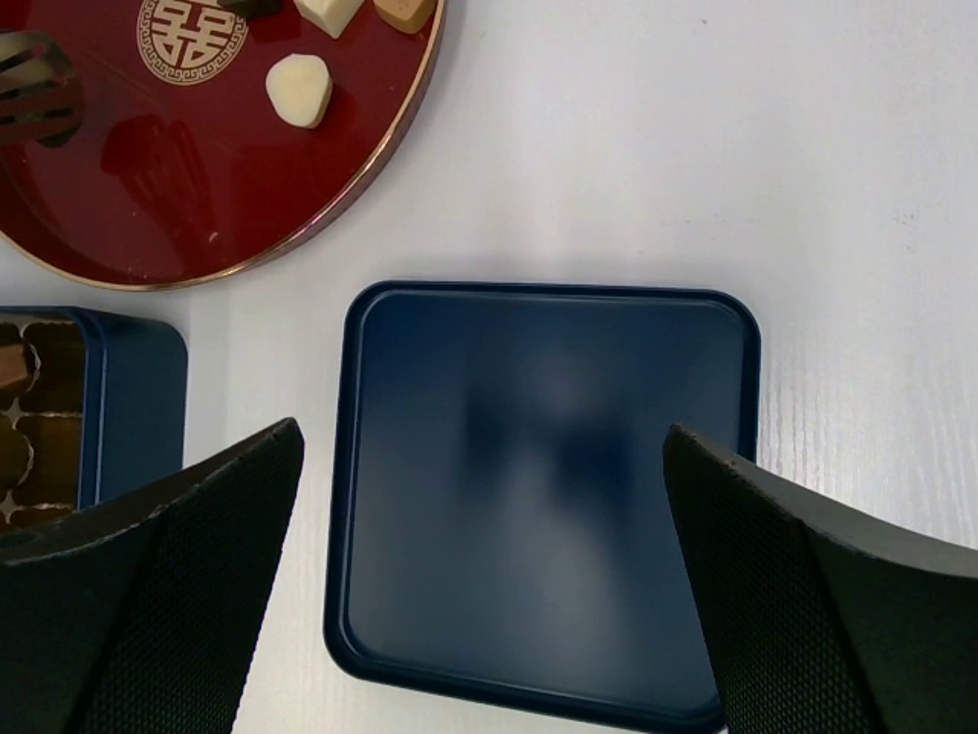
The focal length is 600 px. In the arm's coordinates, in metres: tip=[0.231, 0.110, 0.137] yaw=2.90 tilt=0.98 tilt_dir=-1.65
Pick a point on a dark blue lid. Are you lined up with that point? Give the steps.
Dark blue lid: pixel (508, 572)
Spot straight below the gripper: (551, 430)
Gap right in the image ≈ -0.019 m
Gap up in the image ≈ -0.064 m
Image right, in the arm's axes = (cos(yaw), sin(yaw)) = (cos(2.90), sin(2.90)) = (-0.971, 0.239)
Image up, in the arm's axes = (-sin(yaw), cos(yaw)) = (-0.239, -0.971)
Move = gap right × image right + gap up × image up = -0.019 × (-0.971, 0.239) + (-0.064) × (-0.239, -0.971) = (0.034, 0.058) m
Goal = tip + move = (0.231, 0.110) + (0.034, 0.058) = (0.265, 0.168) m
Length of the move = √(0.034² + 0.058²) = 0.067 m
Lined up (within 0.02 m)? 0.067 ≥ 0.02, so no
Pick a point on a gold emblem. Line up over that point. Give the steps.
Gold emblem: pixel (191, 38)
Spot straight below the gripper: (551, 430)
Gap right in the image ≈ -0.190 m
Gap up in the image ≈ 0.208 m
Image right, in the arm's axes = (cos(yaw), sin(yaw)) = (cos(2.90), sin(2.90)) = (-0.971, 0.239)
Image up, in the arm's axes = (-sin(yaw), cos(yaw)) = (-0.239, -0.971)
Move = gap right × image right + gap up × image up = -0.190 × (-0.971, 0.239) + 0.208 × (-0.239, -0.971) = (0.135, -0.247) m
Goal = tip + move = (0.231, 0.110) + (0.135, -0.247) = (0.366, -0.137) m
Length of the move = √(0.135² + (-0.247)²) = 0.281 m
Lined up before the move (within 0.02 m)? 0.281 ≥ 0.02, so no
